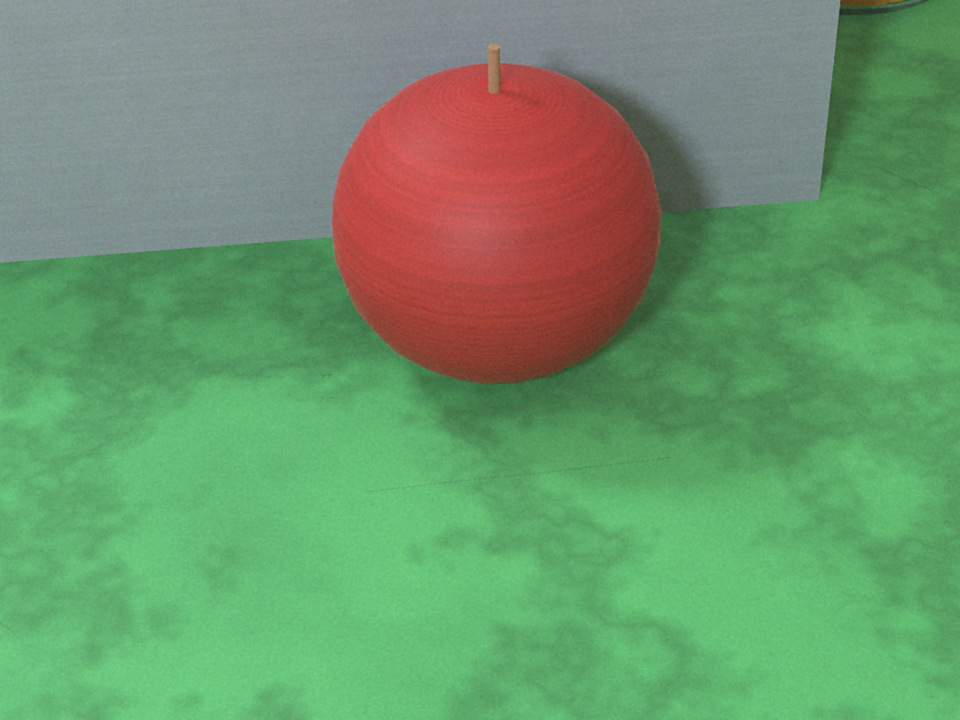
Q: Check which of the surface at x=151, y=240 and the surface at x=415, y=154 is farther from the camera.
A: Between the surface at x=151, y=240 and the surface at x=415, y=154, the object deeper in the scene is the surface at x=151, y=240.
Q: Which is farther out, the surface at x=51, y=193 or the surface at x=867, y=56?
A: From the camera's viewpoint, the farther of the surface at x=51, y=193 and the surface at x=867, y=56 is the surface at x=867, y=56.
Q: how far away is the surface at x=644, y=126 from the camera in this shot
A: From where the picture was taken, the surface at x=644, y=126 is about 18.4 in away.
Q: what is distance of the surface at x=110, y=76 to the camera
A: The distance between the lens and the surface at x=110, y=76 is 17.5 in.
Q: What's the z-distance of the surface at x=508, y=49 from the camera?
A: The camera sees the surface at x=508, y=49 at a depth of 17.8 in.
